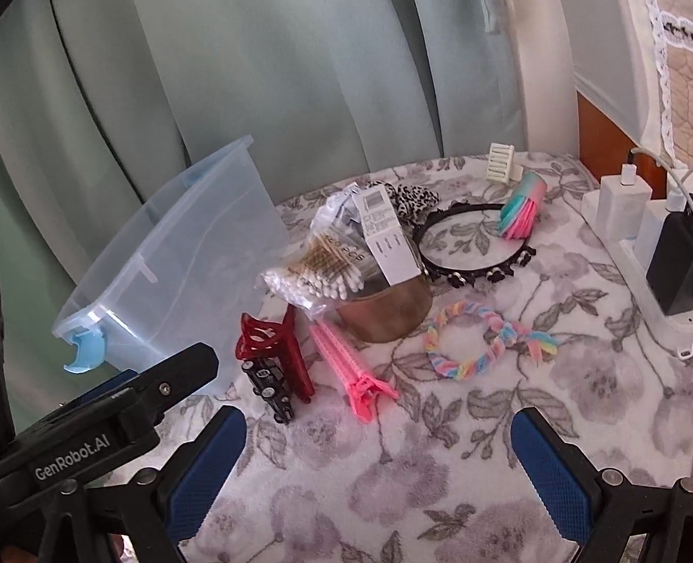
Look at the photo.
- Find the depth of the spot at (206, 289).
- Its depth is about 294 millimetres.
- Say which is more distant from the camera: the spot at (356, 544) or the spot at (313, 196).
- the spot at (313, 196)
- For the spot at (342, 195) and the spot at (487, 544), how much farther from the camera is the first?
- By about 173 millimetres.
- How far back from the lens is the spot at (575, 116)?
- Looks like 333 millimetres.
